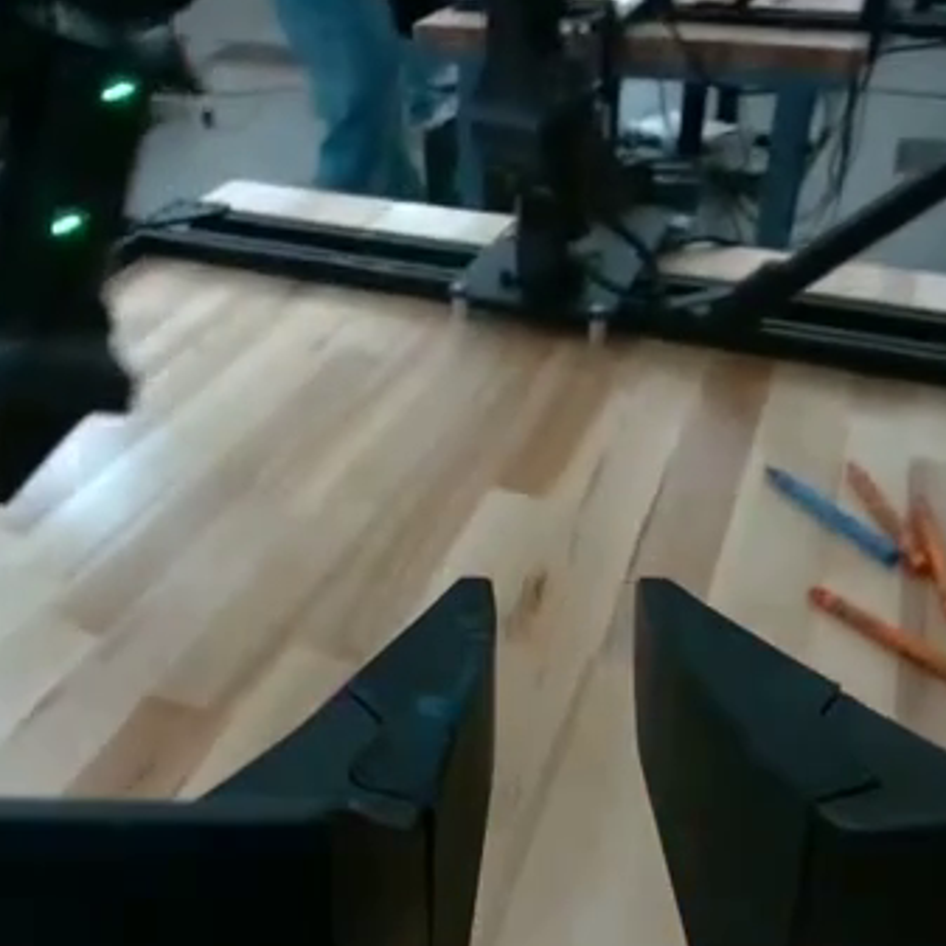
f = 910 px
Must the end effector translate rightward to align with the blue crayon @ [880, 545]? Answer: Yes.
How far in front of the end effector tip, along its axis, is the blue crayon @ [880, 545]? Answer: Approx. 33 cm.
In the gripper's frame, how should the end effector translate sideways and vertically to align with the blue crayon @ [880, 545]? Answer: Right: 19 cm, down: 14 cm.
